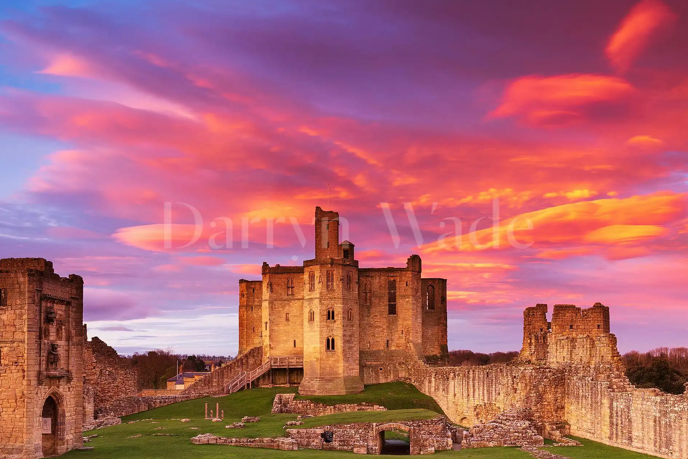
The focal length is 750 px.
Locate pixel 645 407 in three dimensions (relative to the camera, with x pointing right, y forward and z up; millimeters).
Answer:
(11900, 29680, -7031)

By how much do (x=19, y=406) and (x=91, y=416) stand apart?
2185 cm

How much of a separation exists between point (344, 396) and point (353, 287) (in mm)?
10424

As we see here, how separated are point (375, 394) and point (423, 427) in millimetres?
24183

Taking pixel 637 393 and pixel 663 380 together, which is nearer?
pixel 637 393

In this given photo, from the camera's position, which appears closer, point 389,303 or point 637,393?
point 637,393

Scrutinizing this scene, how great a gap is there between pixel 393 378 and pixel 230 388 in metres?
15.1

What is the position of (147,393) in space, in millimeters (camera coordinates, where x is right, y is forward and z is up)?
(-19104, 73505, -15951)

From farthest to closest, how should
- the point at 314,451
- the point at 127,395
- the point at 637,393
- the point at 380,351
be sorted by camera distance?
the point at 380,351
the point at 127,395
the point at 314,451
the point at 637,393

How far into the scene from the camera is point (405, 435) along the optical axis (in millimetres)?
45502

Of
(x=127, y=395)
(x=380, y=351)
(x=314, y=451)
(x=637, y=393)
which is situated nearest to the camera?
(x=637, y=393)

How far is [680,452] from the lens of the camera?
88.8ft

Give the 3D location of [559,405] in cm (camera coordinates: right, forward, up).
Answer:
(1087, 3798, -890)

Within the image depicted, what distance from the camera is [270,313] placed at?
7449 cm

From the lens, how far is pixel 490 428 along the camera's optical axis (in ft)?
119

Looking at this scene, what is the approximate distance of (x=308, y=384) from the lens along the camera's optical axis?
6614 cm

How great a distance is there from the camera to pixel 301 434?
128 ft

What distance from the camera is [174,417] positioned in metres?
56.3

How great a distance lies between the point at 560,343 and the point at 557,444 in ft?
33.5

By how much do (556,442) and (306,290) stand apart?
37070 millimetres

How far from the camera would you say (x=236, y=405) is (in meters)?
62.1

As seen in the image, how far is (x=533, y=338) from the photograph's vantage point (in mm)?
55868
